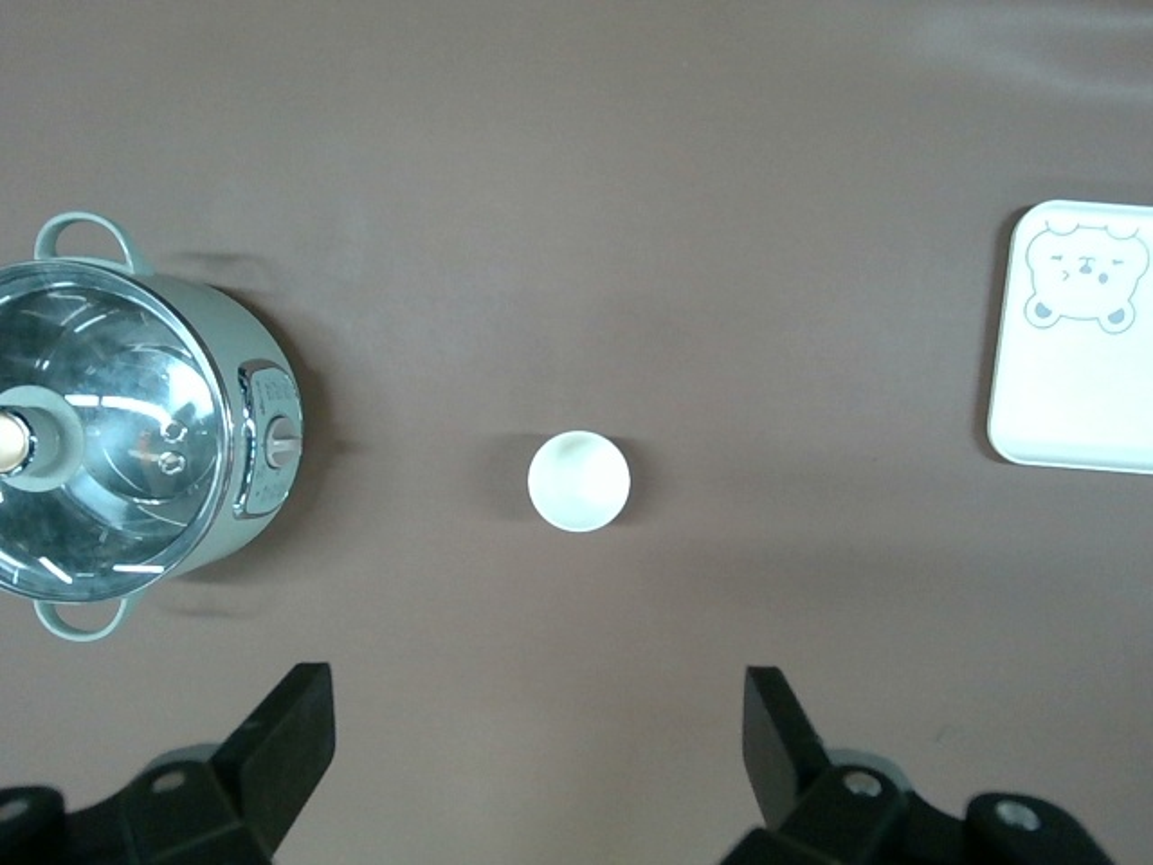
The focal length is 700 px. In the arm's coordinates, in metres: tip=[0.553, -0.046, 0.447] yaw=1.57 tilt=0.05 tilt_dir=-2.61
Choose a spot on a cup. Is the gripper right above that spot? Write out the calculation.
Cup: pixel (579, 473)
Spot straight below the gripper: (582, 496)
Offset right in the picture: about -0.002 m
Offset up in the picture: about 0.018 m
Picture right, in the arm's axes = (cos(yaw), sin(yaw)) = (cos(1.57), sin(1.57)) = (0.001, 1.000)
Picture up, in the arm's axes = (-sin(yaw), cos(yaw)) = (-1.000, 0.001)
Move = offset right * picture right + offset up * picture up = -0.002 * (0.001, 1.000) + 0.018 * (-1.000, 0.001) = (-0.018, -0.002) m
Goal = tip + move = (0.553, -0.046) + (-0.018, -0.002) = (0.535, -0.048) m
Length of the move = sqrt((-0.018)^2 + (-0.002)^2) = 0.018 m
Lined up (within 0.02 m)? 0.018 < 0.02, so yes
